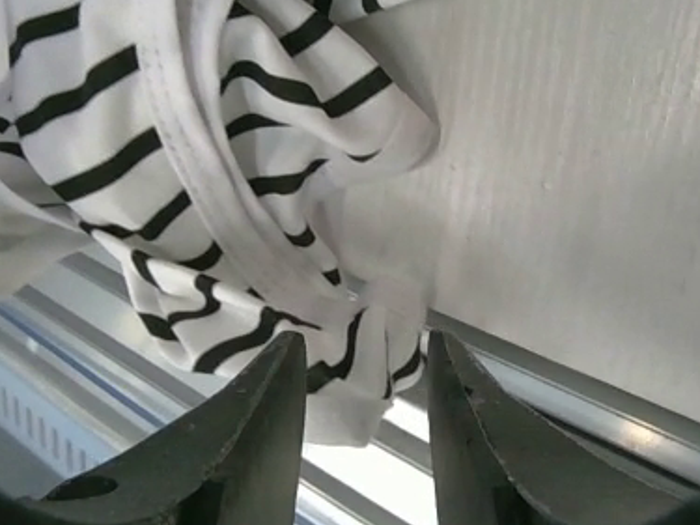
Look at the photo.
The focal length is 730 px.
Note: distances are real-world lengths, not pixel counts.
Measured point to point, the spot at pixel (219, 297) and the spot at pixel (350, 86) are 59 mm apart.
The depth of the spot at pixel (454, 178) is 180 mm.
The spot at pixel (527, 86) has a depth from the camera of 162 mm.
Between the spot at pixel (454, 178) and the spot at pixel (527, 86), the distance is 30 mm.
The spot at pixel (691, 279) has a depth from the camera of 150 mm.
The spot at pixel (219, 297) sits 178 mm from the camera.
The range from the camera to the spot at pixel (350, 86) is 171 mm.
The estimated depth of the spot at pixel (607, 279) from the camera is 162 mm.
